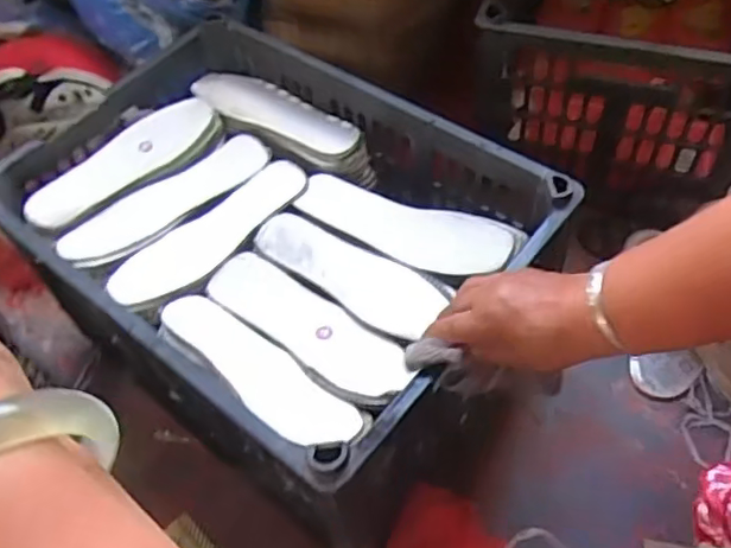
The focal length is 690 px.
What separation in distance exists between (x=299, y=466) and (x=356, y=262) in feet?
0.79

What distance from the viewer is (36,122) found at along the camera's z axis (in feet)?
3.50

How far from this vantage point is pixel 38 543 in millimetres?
165

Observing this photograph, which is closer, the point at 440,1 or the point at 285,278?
the point at 285,278

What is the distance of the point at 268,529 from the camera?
73.5 cm

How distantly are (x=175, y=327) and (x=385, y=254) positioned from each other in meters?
0.21

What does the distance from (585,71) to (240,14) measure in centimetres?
46.1

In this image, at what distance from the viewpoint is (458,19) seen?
0.91 meters

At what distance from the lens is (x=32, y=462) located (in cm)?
17.9

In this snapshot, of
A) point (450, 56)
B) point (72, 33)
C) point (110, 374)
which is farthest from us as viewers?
point (72, 33)

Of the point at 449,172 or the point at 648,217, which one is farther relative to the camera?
the point at 648,217

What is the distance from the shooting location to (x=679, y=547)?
2.161 feet

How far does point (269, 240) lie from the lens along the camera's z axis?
2.236ft

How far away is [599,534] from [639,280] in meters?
0.38

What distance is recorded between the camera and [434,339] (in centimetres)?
51.1

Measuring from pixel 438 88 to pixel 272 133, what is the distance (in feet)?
1.07

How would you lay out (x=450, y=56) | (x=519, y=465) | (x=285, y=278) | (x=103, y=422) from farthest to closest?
(x=450, y=56)
(x=519, y=465)
(x=285, y=278)
(x=103, y=422)

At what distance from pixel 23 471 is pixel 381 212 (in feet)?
1.77

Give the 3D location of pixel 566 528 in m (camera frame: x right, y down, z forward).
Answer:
(0.203, 0.257, 0.697)

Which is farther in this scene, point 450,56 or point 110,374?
point 450,56

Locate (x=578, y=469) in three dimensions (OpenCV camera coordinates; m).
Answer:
(0.227, 0.208, 0.736)

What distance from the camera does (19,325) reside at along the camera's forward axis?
3.092 ft

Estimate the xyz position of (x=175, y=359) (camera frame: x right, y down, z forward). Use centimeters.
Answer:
(-14.9, 6.7, 54.1)
